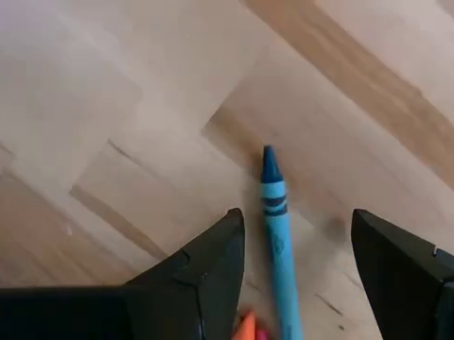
Work out how much the end effector should move sideways and vertically to point at the blue crayon at (x=276, y=227). (Unit: cm) Return JSON. Positive means right and up.
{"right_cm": -1.0, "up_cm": -0.1}
